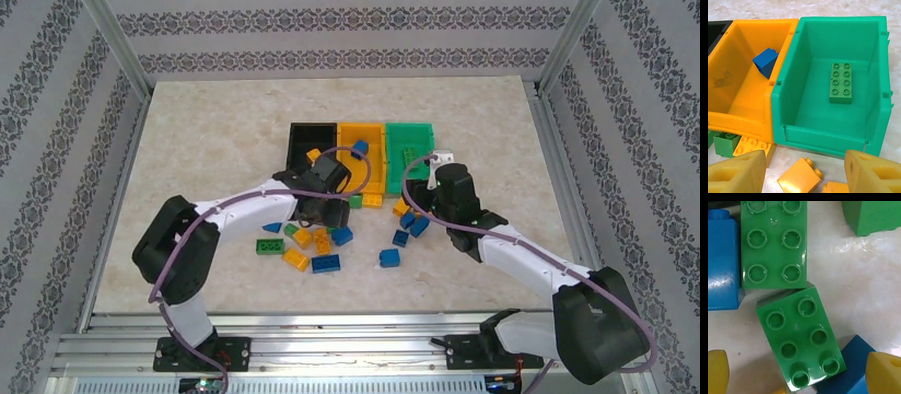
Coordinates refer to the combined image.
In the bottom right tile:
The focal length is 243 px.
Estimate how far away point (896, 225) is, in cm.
12.6
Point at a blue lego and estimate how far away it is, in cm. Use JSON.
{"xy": [845, 390], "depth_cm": 11.6}
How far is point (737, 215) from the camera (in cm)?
12.9
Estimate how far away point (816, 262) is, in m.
0.137
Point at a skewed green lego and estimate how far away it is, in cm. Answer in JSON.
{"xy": [799, 337], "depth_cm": 11.9}
